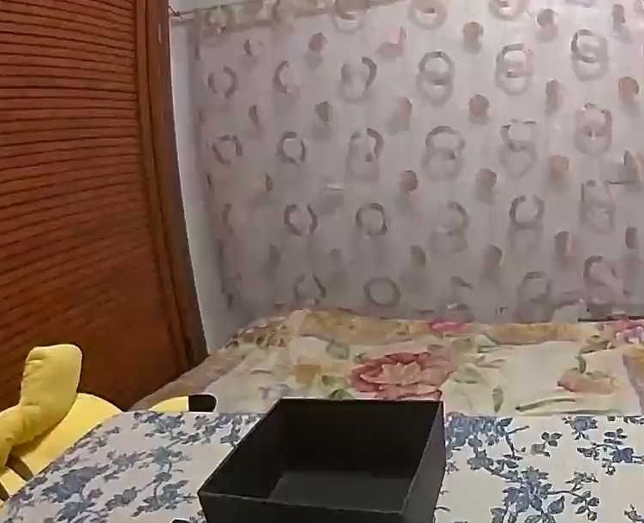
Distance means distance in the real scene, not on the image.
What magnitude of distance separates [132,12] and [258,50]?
1013 mm

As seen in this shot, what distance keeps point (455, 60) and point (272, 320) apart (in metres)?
1.300

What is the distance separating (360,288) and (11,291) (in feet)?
5.262

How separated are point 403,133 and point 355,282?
682mm

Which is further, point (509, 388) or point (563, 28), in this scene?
point (563, 28)

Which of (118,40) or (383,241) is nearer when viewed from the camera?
(118,40)

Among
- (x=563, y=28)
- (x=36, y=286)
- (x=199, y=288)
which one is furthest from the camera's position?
(x=199, y=288)

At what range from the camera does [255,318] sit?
2517 millimetres

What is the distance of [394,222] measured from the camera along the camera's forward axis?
224.0cm

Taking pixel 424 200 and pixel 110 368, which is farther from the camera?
pixel 424 200

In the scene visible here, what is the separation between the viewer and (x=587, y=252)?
1998 mm

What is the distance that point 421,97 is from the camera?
2.119 m

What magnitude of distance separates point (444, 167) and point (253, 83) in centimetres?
94.6

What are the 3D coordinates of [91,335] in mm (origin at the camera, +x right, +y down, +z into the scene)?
(-560, 148, 1181)

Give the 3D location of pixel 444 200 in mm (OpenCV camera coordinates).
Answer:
(501, -262, 2161)

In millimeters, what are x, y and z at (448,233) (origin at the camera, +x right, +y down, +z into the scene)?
(523, -126, 2180)

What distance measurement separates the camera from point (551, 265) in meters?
2.061

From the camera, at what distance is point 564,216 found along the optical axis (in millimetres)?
2007

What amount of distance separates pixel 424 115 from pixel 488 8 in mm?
554

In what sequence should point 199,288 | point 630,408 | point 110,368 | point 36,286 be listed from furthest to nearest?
point 199,288, point 110,368, point 36,286, point 630,408

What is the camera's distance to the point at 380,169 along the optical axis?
222.0 centimetres

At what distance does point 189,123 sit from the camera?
95.86 inches

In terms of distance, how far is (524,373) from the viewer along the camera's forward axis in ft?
3.773
